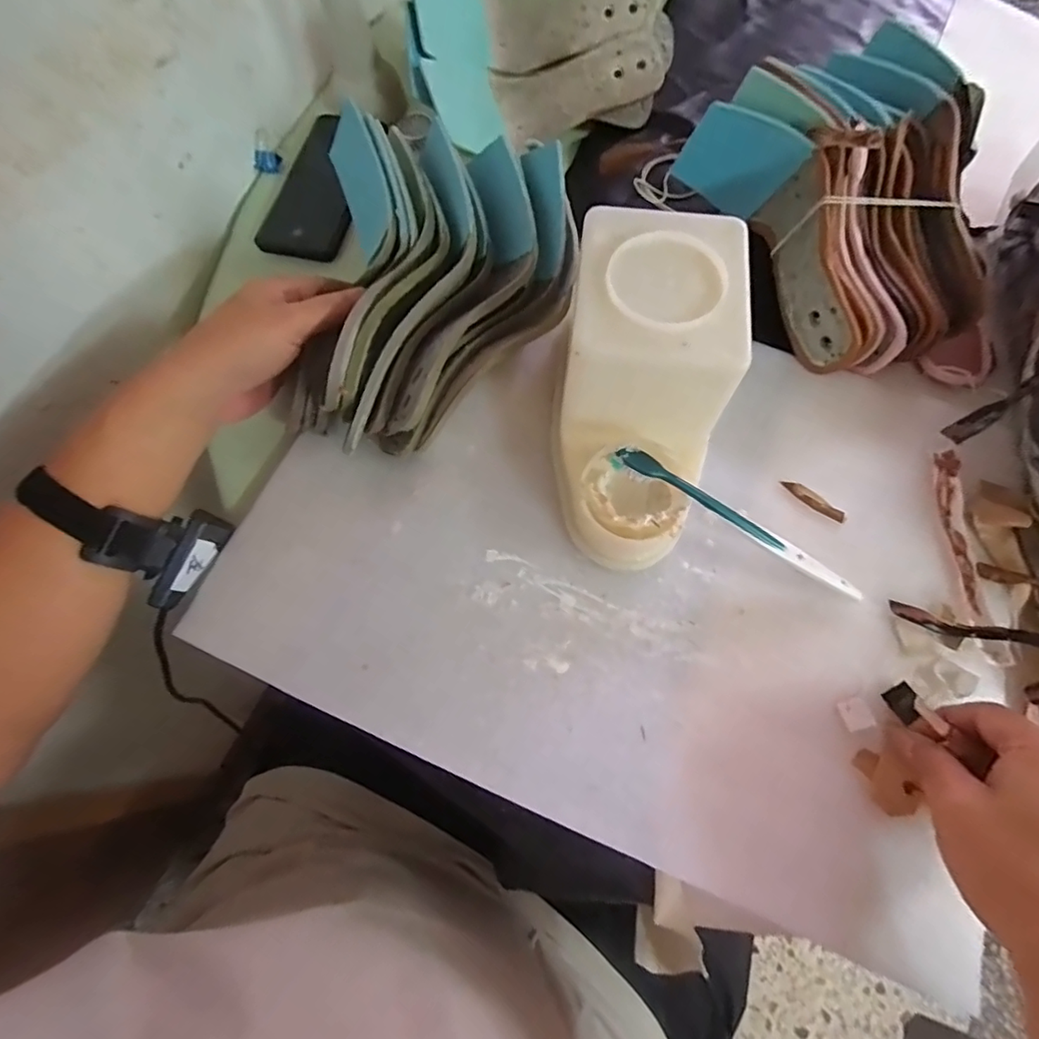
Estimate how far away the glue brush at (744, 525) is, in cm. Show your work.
Edge pixels: (614, 452), (859, 592)
True size across the line of sight ~ 17.9 cm
Apparent size = sqrt((859 - 614)**2 + (592 - 452)**2) = 282 px
Focal length ~ 540 px
Depth = focal length * true size / apparent size = 540 * 17.9 / 282 = 34.3 cm
